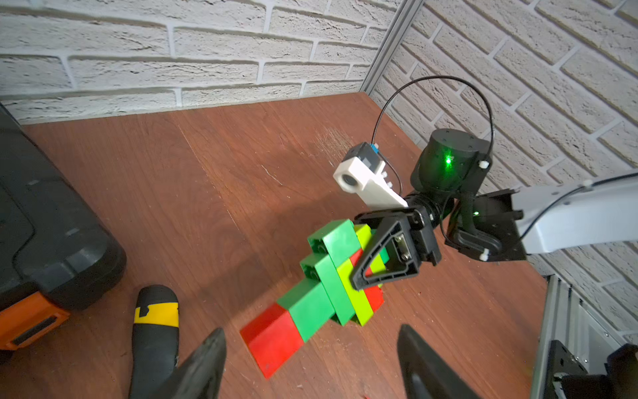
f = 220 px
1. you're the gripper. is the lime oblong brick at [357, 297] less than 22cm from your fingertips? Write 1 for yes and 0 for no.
1
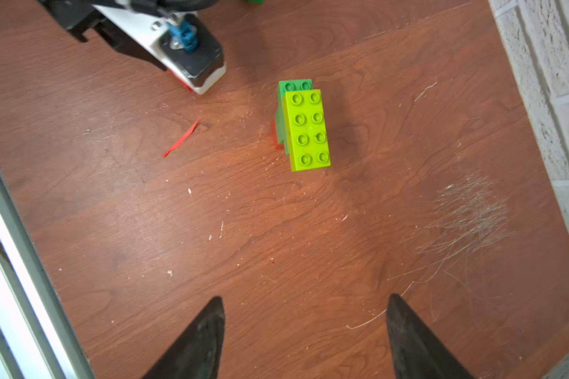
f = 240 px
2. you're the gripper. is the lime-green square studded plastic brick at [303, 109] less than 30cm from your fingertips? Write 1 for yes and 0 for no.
1
